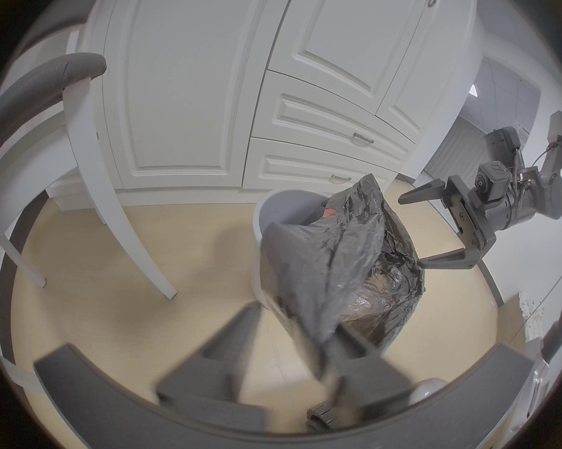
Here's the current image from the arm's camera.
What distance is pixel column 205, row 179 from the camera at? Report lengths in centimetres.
45.5 cm

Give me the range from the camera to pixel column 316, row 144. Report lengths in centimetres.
47.3 cm

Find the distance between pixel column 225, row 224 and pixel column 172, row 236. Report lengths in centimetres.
17.4 cm

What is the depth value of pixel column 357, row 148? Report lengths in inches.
20.6 in

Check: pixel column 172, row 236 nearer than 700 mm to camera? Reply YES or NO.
YES

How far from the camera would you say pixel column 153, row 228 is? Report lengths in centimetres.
41.6 cm

